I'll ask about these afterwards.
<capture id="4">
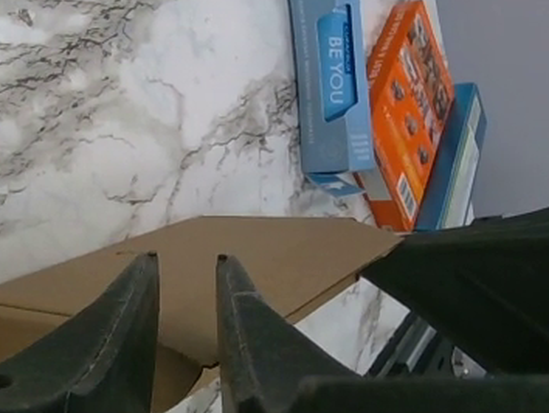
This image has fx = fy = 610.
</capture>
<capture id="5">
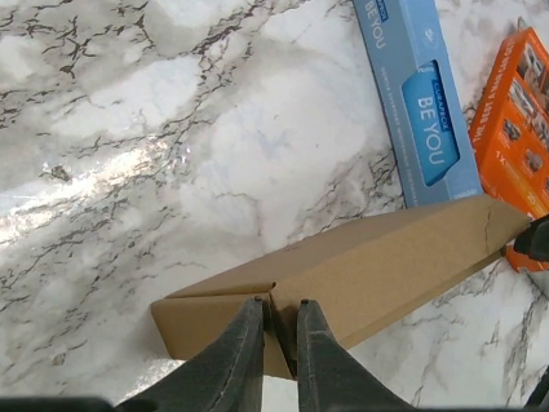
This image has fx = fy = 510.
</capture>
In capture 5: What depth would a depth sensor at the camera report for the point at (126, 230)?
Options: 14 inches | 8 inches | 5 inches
8 inches
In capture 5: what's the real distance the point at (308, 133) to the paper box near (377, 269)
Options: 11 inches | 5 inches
5 inches
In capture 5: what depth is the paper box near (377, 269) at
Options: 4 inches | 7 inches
7 inches
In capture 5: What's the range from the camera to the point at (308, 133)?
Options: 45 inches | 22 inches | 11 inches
11 inches
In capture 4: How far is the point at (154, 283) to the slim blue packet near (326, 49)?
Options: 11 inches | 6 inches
11 inches
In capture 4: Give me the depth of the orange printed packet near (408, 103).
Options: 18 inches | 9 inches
18 inches
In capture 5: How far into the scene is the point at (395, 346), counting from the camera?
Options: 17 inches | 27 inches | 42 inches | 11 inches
11 inches
